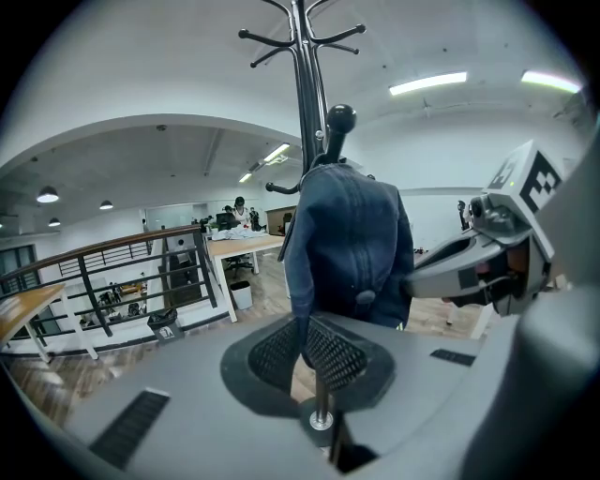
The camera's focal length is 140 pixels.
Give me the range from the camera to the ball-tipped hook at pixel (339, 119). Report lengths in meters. about 0.09 meters
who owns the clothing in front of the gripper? I can't tell who owns it from the photo.
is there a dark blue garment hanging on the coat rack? Yes, a dark blue garment is hanging on the rack.
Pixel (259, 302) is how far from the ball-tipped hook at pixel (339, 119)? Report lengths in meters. about 1.87 meters
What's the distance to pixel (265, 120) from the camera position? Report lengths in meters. about 1.43 meters
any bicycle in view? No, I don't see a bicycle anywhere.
